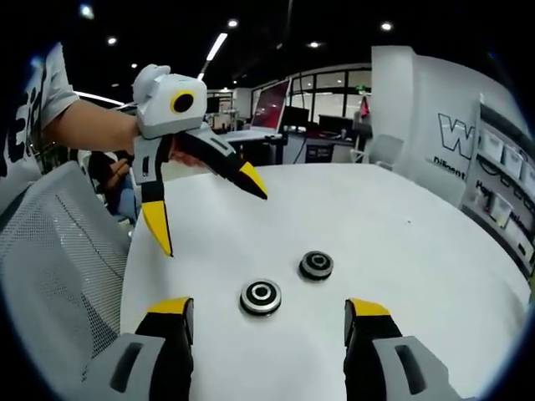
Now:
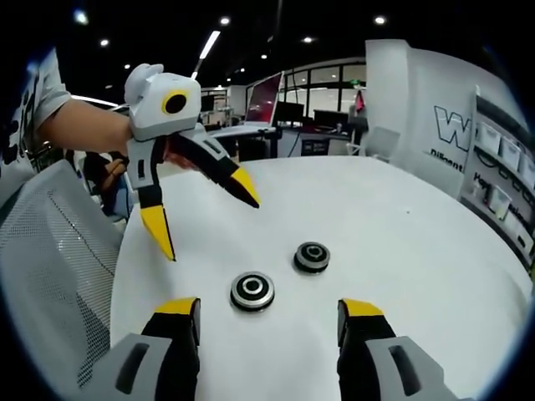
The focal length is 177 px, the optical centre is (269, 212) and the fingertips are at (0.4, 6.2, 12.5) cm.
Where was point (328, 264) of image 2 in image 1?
[332, 272]
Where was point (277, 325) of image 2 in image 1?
[282, 329]
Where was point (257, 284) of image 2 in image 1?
[265, 290]
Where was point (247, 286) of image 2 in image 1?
[256, 292]
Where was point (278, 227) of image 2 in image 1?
[283, 234]
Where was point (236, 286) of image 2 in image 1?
[246, 292]
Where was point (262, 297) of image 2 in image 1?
[270, 303]
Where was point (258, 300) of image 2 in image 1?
[266, 306]
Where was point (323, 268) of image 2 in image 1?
[326, 276]
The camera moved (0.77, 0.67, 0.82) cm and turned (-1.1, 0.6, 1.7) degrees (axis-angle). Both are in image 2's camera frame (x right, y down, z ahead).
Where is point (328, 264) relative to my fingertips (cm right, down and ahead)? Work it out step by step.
Same point in image 1: (332, 272)
Lens distortion: small
With the camera's turn undone = (332, 272) rotated by (1.1, -0.6, -1.7) degrees = (331, 266)
Parallax in x = 331 - 328 = 3 px, too small to triangulate
Estimated depth ≈ 21.2 cm
Right of the camera ≈ 7.7 cm
Down from the camera ≈ 6.7 cm
Offset = (right, down, depth) - fingertips = (7.7, 6.7, 21.2) - (0.4, 6.2, 12.5) = (7.3, 0.5, 8.7) cm
Between the fingers? no
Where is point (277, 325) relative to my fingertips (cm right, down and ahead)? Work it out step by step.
Same point in image 1: (282, 329)
Lens distortion: too large to triangulate
Estimated depth ≈ 14.2 cm
Right of the camera ≈ 0.8 cm
Down from the camera ≈ 10.6 cm
Offset = (right, down, depth) - fingertips = (0.8, 10.6, 14.2) - (0.4, 6.2, 12.5) = (0.4, 4.4, 1.7) cm
Between the fingers? no
